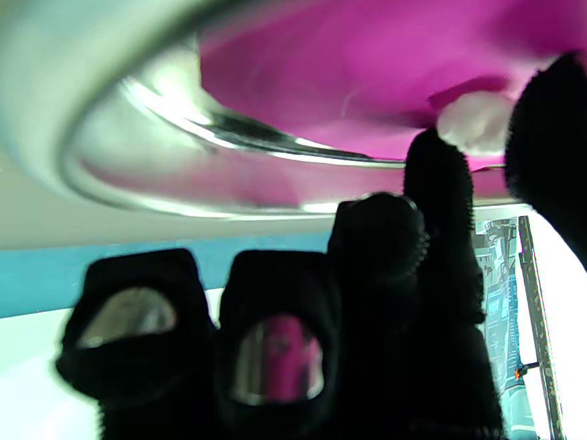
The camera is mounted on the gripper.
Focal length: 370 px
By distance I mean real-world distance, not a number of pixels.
the point at column 199, row 249 distance from the point at column 479, row 96 - 46.8 cm.
the point at column 246, row 211/the point at column 513, row 233 farther from lens - The point at column 513, row 233.
dist the point at column 103, row 301 to the point at column 246, row 211 - 4.2 cm.
the point at column 479, row 96 depth value - 8.2 cm.
deeper of the point at column 102, row 328 and the point at column 199, row 249 - The point at column 199, row 249.
